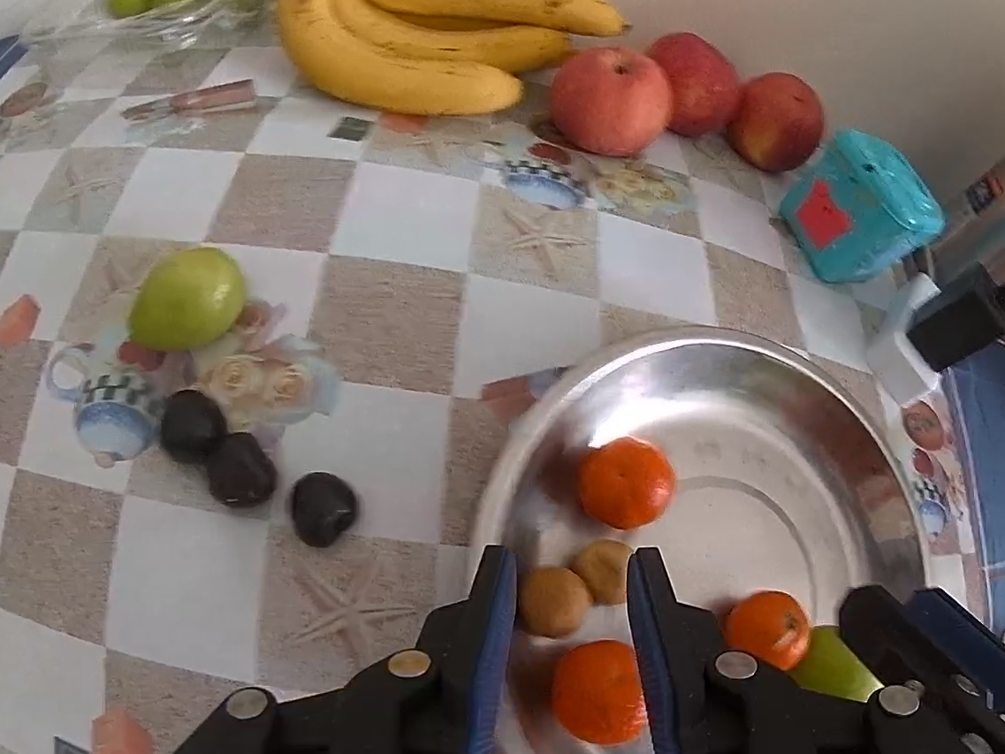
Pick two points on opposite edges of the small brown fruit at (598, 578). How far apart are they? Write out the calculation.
Real span ~ 2.4 cm
Endpoints: (596, 602), (603, 539)
Apparent span = sqrt((603 - 596)**2 + (602 - 539)**2) = 63 px
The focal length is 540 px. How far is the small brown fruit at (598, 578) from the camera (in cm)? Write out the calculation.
Depth = focal length * real span / apparent span = 540 * 2.4 / 63 = 20.6 cm
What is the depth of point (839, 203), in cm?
29.9
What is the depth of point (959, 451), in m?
0.331
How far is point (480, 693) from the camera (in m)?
0.074
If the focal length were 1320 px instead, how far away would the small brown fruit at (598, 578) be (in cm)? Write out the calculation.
Depth = focal length * real span / apparent span = 1320 * 2.4 / 63 = 50.3 cm
